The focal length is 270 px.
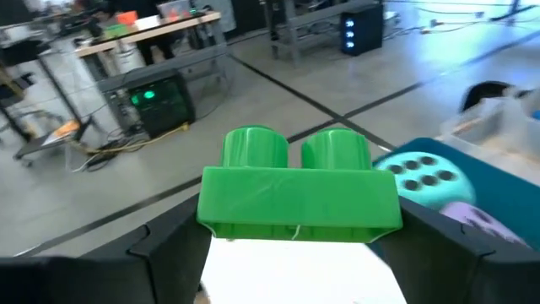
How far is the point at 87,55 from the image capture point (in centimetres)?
235.1

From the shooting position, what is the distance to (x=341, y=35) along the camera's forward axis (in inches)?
137.21

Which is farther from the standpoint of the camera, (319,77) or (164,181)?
(319,77)

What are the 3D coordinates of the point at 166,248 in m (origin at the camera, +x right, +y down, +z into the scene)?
(-0.026, 0.023, 0.066)

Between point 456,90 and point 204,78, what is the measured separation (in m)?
2.817

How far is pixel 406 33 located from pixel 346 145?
14.413 feet

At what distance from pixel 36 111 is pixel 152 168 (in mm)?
1699

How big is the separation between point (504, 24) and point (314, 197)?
4515mm

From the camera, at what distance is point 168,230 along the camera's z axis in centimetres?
7.0

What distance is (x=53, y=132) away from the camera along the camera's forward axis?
2.738 meters

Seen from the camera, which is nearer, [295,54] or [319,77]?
[319,77]

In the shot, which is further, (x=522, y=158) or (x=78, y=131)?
(x=78, y=131)

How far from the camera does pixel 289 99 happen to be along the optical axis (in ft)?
8.997

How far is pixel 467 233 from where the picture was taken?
6.9 centimetres

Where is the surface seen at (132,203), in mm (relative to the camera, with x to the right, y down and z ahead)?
(-948, 330, 1856)

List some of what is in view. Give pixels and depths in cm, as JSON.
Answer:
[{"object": "green two-stud brick", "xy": [300, 198], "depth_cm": 8.3}]

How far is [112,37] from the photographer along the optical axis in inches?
94.11

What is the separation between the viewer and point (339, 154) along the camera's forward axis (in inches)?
3.62
